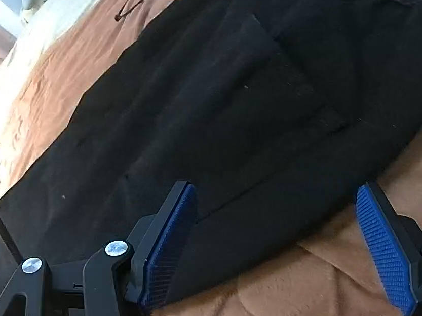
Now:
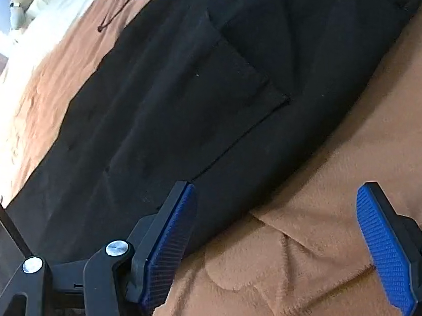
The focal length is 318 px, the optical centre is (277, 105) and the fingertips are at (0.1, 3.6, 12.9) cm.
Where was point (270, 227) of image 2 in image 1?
[319, 259]
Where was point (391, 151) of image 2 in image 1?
out of view
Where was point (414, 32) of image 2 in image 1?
out of view
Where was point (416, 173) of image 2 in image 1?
out of view
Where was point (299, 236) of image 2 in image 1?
[352, 270]
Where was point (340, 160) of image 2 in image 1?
[399, 194]
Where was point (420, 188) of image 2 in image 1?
out of view
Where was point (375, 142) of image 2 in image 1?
out of view
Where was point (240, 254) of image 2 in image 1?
[281, 285]
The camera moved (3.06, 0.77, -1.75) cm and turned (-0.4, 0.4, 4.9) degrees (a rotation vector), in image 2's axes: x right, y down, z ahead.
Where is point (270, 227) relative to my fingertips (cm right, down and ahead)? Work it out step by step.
In image 1: (319, 259)
Lens distortion: too large to triangulate
Estimated depth ≈ 16.7 cm
Right of the camera ≈ -0.4 cm
Down from the camera ≈ 6.7 cm
From the fingertips = (right, down, depth) - fingertips = (-0.4, 6.7, 16.7) - (0.1, 3.6, 12.9) = (-0.5, 3.1, 3.8) cm
Between the fingers? no
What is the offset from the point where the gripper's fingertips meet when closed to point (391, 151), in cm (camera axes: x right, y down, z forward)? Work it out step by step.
In image 1: out of view, so can't triangulate
Estimated depth ≈ 15.7 cm
Right of the camera ≈ 5.9 cm
Down from the camera ≈ 2.4 cm
From the fingertips = (right, down, depth) - fingertips = (5.9, 2.4, 15.7) - (0.1, 3.6, 12.9) = (5.8, -1.2, 2.8) cm
Between the fingers? no
